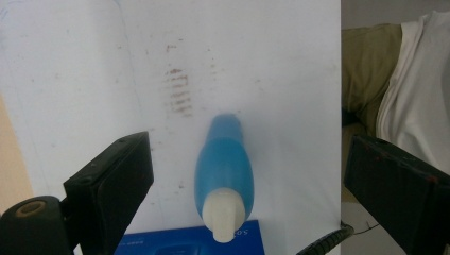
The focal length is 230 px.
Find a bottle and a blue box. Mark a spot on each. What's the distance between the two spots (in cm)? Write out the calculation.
Bottle: pixel (224, 175), depth: about 19.5 cm
Blue box: pixel (189, 241), depth: about 36.0 cm
Gap in the image plane: about 14.9 cm
Depth gap = 36.0 - 19.5 = 16.5 cm
Straight-line distance = sqrt(gap in the image plane^2 + depth gap^2) = sqrt(14.9^2 + 16.5^2) = 22.2 cm
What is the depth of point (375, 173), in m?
0.080
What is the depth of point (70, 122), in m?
0.353
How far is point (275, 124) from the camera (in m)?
0.357
